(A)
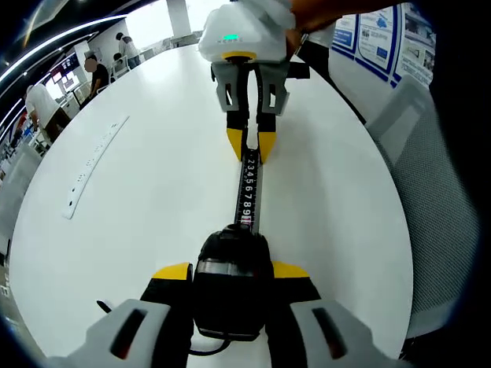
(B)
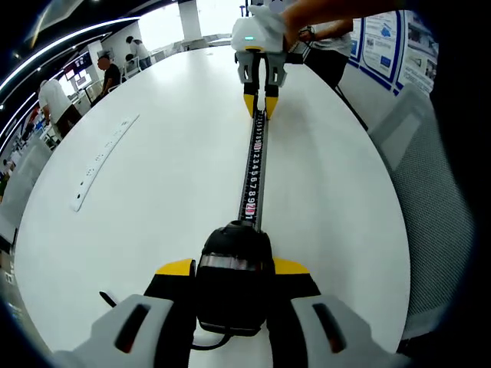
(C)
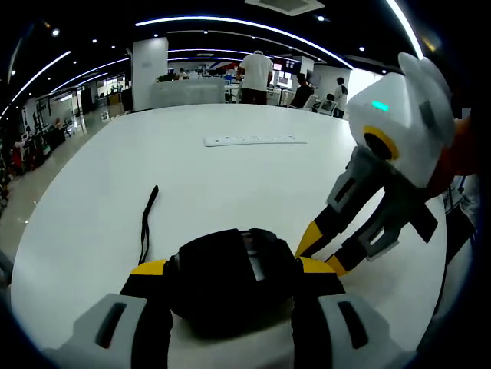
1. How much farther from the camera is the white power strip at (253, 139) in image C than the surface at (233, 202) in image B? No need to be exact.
22 centimetres
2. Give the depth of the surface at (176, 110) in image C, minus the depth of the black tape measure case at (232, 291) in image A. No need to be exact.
61 centimetres
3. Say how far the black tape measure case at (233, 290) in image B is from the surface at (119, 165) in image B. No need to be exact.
30 centimetres
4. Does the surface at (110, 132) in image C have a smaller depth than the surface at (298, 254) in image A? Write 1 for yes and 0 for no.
0
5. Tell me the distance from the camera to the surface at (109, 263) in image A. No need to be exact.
14 centimetres
